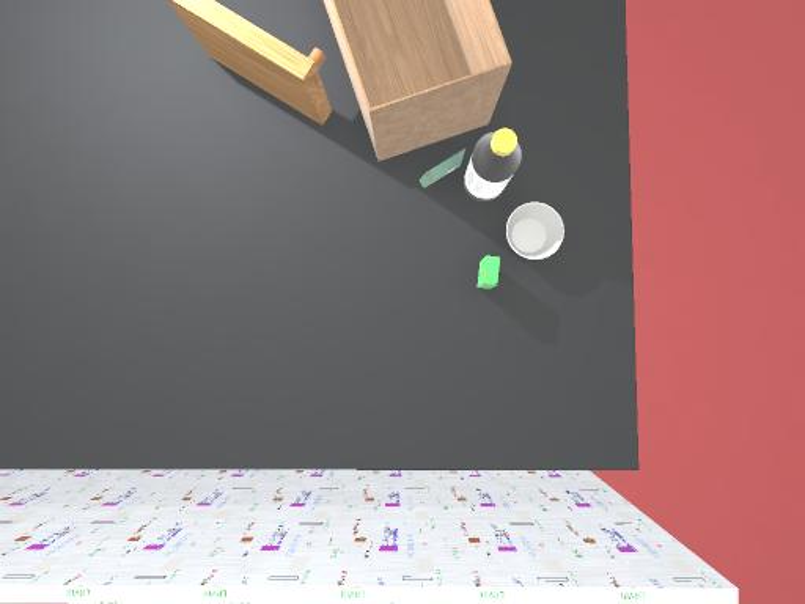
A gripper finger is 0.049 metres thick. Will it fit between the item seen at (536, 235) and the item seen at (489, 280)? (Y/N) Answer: N
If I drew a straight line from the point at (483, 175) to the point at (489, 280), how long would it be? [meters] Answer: 0.144 metres
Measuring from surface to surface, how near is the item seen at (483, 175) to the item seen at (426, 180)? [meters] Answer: 0.013 metres
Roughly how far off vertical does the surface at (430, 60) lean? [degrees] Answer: 90°
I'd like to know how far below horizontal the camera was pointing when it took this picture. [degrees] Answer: 87°
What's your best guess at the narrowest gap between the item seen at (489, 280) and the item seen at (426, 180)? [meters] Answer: 0.144 metres
